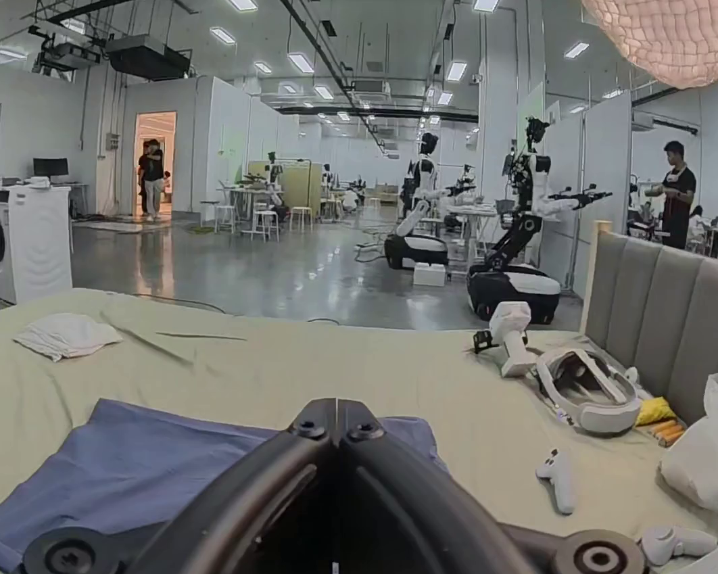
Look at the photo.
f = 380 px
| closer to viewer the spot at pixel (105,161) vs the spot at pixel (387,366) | the spot at pixel (387,366) |
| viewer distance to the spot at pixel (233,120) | 7.12 m |
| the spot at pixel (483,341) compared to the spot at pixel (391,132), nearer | the spot at pixel (483,341) |
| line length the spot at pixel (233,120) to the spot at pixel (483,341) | 7.62 m |
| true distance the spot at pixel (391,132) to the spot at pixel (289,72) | 2.65 m |
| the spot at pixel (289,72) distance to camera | 7.41 m |
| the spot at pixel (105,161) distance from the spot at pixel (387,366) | 7.96 m |
